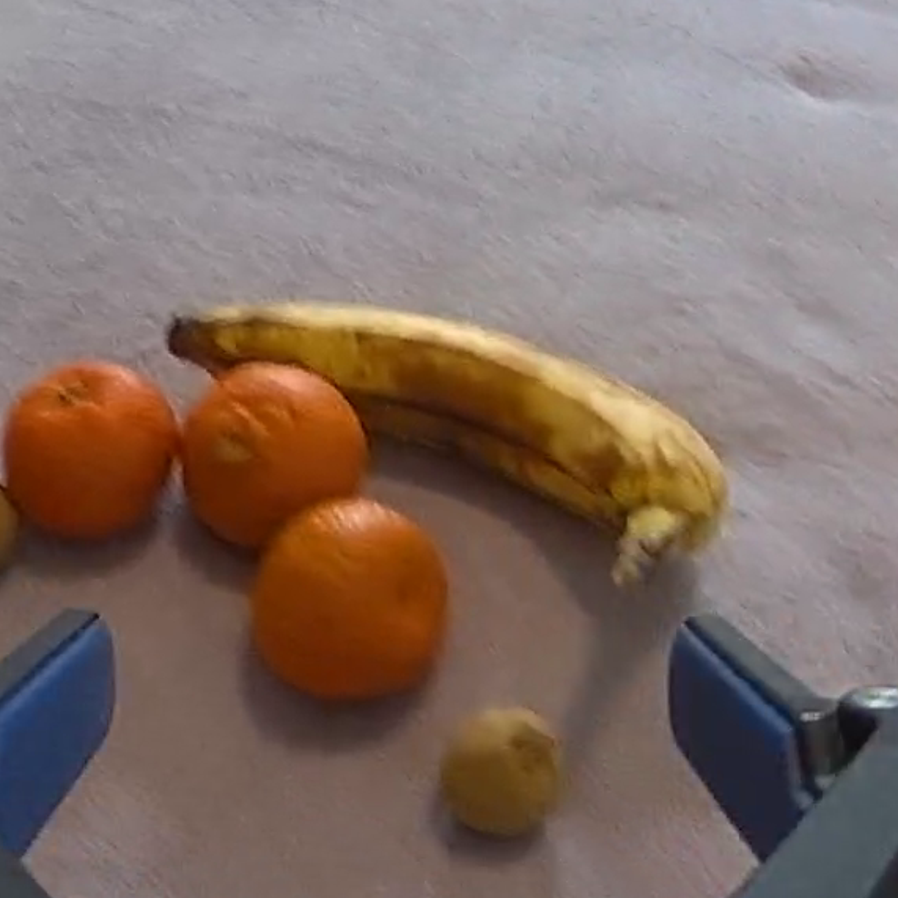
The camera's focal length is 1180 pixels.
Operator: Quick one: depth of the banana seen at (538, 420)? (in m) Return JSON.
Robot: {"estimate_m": 0.30}
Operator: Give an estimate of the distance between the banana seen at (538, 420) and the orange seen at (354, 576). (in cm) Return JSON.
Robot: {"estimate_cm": 7}
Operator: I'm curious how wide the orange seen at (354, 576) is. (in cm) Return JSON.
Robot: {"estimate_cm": 4}
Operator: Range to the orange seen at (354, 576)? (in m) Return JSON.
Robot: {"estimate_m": 0.26}
